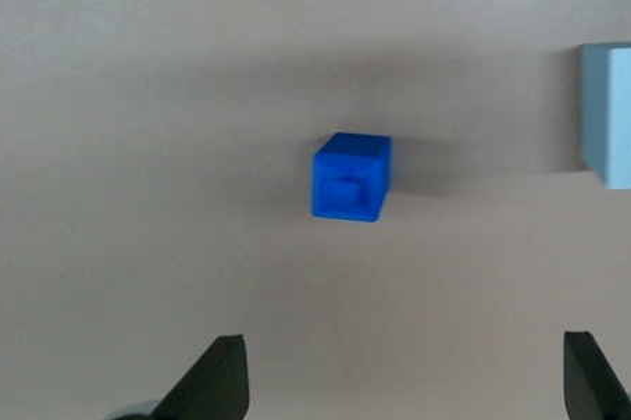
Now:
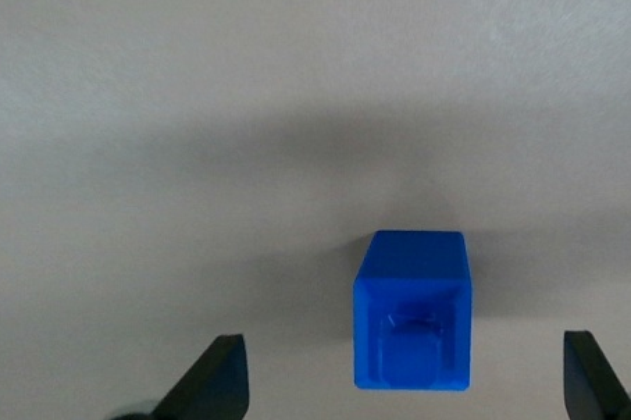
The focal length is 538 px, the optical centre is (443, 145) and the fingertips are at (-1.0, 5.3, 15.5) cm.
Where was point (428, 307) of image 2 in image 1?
[355, 172]
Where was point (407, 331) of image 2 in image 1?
[340, 182]
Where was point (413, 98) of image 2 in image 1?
[364, 47]
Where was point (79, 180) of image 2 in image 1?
[147, 86]
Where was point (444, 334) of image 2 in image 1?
[362, 186]
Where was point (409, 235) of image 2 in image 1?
[356, 136]
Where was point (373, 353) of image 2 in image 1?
[320, 194]
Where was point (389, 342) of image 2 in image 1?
[329, 187]
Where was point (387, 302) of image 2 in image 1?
[331, 169]
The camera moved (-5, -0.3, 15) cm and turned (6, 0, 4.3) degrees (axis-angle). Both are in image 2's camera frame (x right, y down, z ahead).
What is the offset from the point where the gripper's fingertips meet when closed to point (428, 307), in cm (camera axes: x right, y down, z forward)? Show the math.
In image 1: (355, 172)
Lens distortion: small
Corrected for the turn = (355, 172) rotated by (-6, 0, -4.3) degrees = (358, 236)
Disparity in y = 236 - 307 = -71 px
Pixels from centre = 236 - 145 = 91 px
Depth = (focal length * move down - pixels from centre * move ahead) / disparity = (538 * (-0.3) - 91 * 15) / (-71) = (-161.4 - 1365) / (-71) = -1526.4 / (-71) = 21.5 cm
Right of the camera = (x - centre x) * depth / focal length = (428 - 443) * 21.5 / 538 = -0.6 cm
Down from the camera = (y - centre y) * depth / focal length = (307 - 145) * 21.5 / 538 = 6.5 cm
From the fingertips = (right, down, depth) - fingertips = (-0.6, 6.5, 21.5) - (-1.0, 5.3, 15.5) = (0.4, 1.2, 6.0) cm
If I closed now, would that point be between the fingertips? no
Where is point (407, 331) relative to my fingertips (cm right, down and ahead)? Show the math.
In image 1: (340, 182)
Lens distortion: small
Corrected for the turn = (340, 182) rotated by (-6, 0, -4.3) degrees = (344, 247)
Disparity in y = 247 - 331 = -84 px
Pixels from centre = 247 - 145 = 102 px
Depth = (focal length * move down - pixels from centre * move ahead) / disparity = (538 * (-0.3) - 102 * 15) / (-84) = (-161.4 - 1530) / (-84) = -1691.4 / (-84) = 20.1 cm
Right of the camera = (x - centre x) * depth / focal length = (407 - 443) * 20.1 / 538 = -1.3 cm
Down from the camera = (y - centre y) * depth / focal length = (331 - 145) * 20.1 / 538 = 6.9 cm
From the fingertips = (right, down, depth) - fingertips = (-1.3, 6.9, 20.1) - (-1.0, 5.3, 15.5) = (-0.3, 1.6, 4.6) cm
If I closed now, would that point be between the fingertips? no
